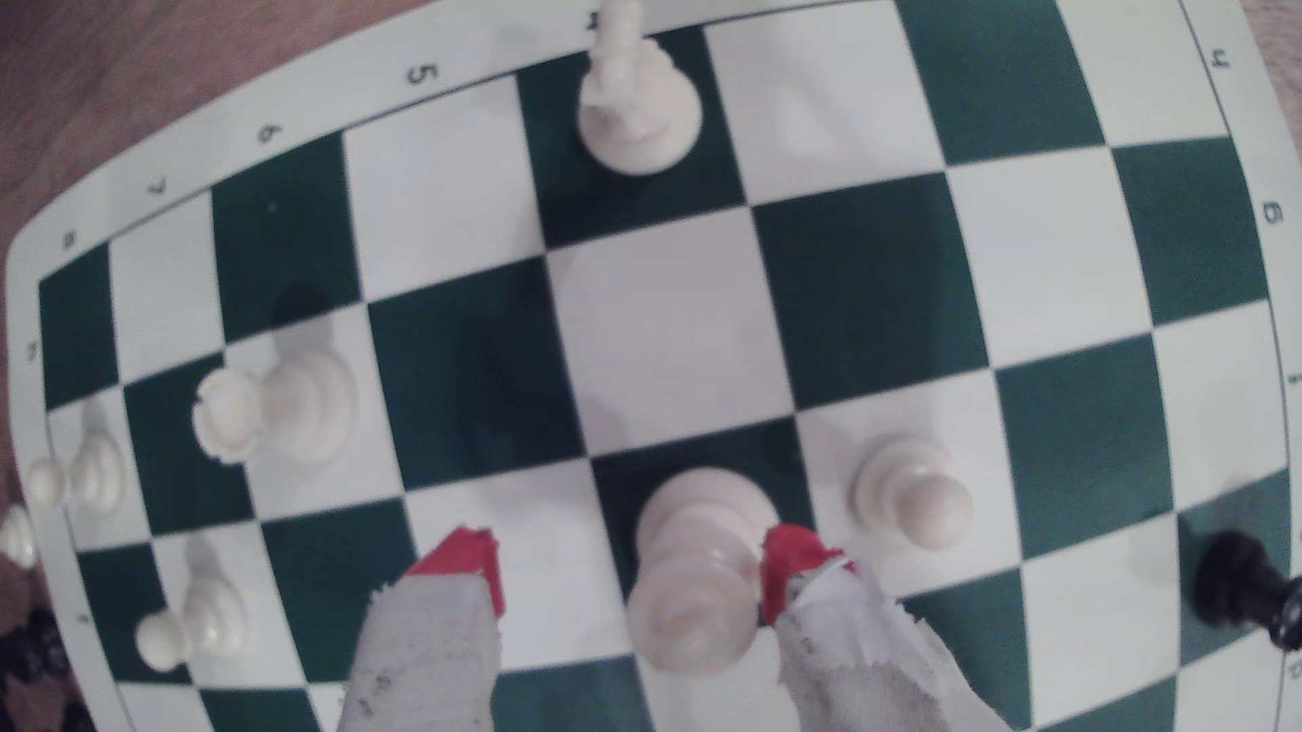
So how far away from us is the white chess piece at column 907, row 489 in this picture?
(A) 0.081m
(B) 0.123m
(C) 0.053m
(B)

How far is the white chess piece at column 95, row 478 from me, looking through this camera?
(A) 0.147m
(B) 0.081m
(A)

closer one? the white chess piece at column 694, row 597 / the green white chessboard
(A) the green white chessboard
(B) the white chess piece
(B)

